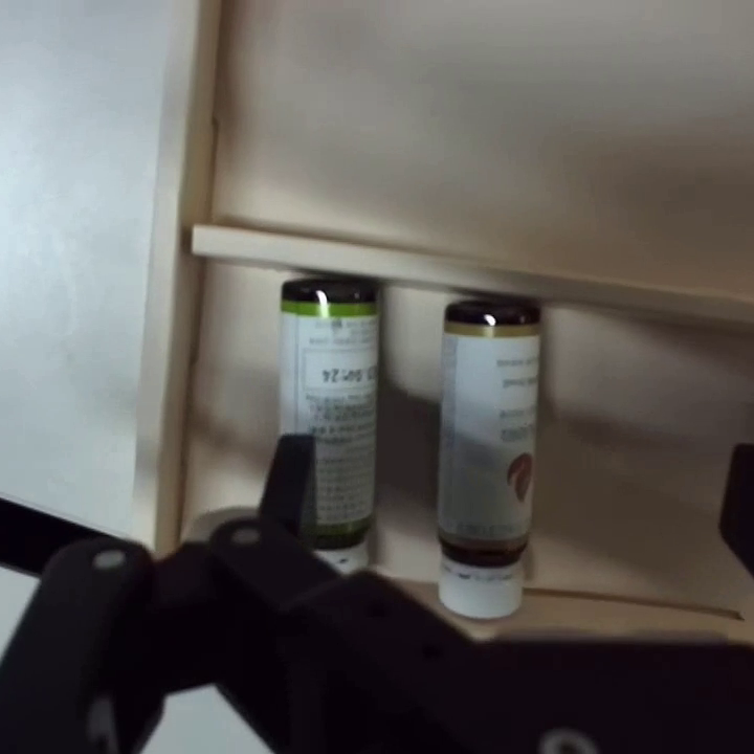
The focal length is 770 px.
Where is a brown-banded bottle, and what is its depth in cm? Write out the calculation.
Position in the image: (486, 428)
Endpoints: (479, 618), (492, 300)
Apparent size = sqrt((492 - 479)**2 + (618 - 300)**2) = 318 px
Real size ~ 8.1 cm
Distance = focal length * real size / apparent size = 770 * 8.1 / 318 = 19.6 cm
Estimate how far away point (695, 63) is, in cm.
19.3
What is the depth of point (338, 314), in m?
0.18
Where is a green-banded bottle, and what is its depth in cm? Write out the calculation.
Position in the image: (342, 366)
Endpoints: (280, 424), (376, 424)
Apparent size = 376 - 280 = 96 px
Real size ~ 2.4 cm
Distance = focal length * real size / apparent size = 770 * 2.4 / 96 = 19.2 cm
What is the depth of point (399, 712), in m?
0.08
